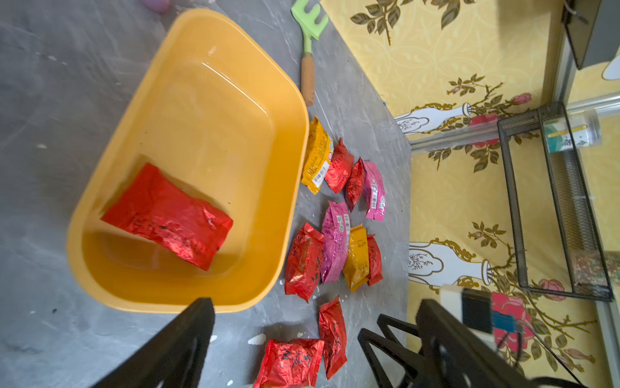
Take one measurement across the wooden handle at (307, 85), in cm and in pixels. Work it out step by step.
True size ~ 9.3 cm
Edges: (307, 53), (307, 106)
Apparent size = 106 - 53 = 53 px
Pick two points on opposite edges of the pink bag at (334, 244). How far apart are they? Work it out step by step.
True size ~ 13.2 cm
Edges: (334, 281), (336, 203)
Apparent size = sqrt((336 - 334)**2 + (281 - 203)**2) = 78 px
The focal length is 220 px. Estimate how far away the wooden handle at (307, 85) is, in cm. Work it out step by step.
Depth = focal length * true size / apparent size = 220 * 9.3 / 53 = 38.6 cm
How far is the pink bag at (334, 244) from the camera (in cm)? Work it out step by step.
Depth = focal length * true size / apparent size = 220 * 13.2 / 78 = 37.2 cm
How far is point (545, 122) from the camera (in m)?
0.568
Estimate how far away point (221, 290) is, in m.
0.206
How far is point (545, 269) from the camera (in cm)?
55.6
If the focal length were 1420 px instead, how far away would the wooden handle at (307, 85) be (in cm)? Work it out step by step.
Depth = focal length * true size / apparent size = 1420 * 9.3 / 53 = 249.2 cm
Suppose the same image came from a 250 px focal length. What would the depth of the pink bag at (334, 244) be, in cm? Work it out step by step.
Depth = focal length * true size / apparent size = 250 * 13.2 / 78 = 42.3 cm
